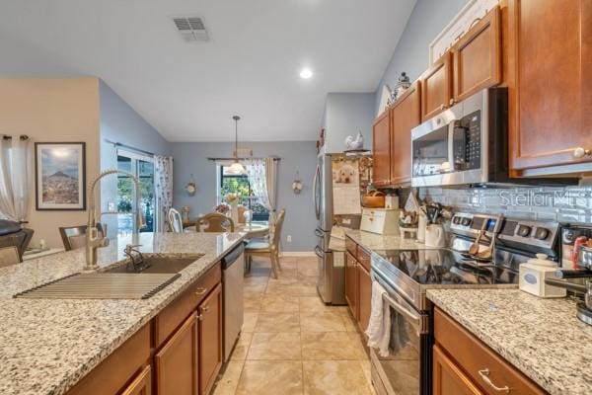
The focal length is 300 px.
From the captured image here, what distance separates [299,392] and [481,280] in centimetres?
134

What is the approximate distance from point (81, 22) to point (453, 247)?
3.97m

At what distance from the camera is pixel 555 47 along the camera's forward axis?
97cm

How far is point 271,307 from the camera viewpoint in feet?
10.9

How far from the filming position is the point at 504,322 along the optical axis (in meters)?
0.87

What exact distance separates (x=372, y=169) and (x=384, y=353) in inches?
77.7

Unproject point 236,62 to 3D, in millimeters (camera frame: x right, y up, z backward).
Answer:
(-720, 1626, -3621)

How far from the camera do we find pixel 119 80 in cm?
398

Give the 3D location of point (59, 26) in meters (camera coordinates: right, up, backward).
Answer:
(-2.43, 1.76, -3.08)

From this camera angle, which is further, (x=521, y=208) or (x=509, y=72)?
(x=521, y=208)

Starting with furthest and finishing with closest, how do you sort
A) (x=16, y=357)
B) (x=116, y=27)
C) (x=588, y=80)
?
(x=116, y=27)
(x=588, y=80)
(x=16, y=357)

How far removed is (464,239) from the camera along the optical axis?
6.15ft

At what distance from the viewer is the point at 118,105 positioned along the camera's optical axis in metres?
4.36

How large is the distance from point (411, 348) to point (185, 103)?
4.50 m

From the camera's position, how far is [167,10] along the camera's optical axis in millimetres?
2846

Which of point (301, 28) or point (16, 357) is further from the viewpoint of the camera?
point (301, 28)

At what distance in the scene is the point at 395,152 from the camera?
2500 millimetres

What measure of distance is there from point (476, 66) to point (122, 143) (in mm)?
4651

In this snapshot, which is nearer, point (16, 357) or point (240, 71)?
point (16, 357)

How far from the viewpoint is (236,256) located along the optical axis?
2330 millimetres

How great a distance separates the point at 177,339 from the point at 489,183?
146 cm

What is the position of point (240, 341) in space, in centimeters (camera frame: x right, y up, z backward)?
(-47, -122, -255)

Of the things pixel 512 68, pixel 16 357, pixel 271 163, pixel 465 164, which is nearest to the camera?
pixel 16 357
